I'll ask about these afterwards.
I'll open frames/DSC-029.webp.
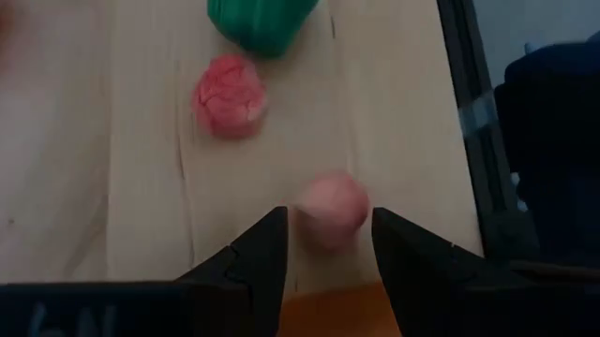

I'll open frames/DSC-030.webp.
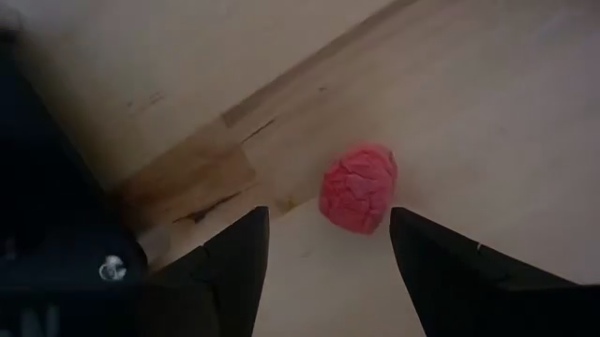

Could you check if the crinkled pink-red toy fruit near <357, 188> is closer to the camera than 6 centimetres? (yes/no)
No
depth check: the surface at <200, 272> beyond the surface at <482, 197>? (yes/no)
No
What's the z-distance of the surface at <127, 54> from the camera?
Roughly 11.8 centimetres
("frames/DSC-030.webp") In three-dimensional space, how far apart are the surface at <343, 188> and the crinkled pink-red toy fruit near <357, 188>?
Roughly 0.5 centimetres
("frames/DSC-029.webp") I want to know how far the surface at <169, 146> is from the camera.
Roughly 11.8 centimetres
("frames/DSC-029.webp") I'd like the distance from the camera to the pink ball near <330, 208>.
Roughly 11.0 centimetres
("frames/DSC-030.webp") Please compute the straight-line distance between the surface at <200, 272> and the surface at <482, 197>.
Roughly 10.6 centimetres
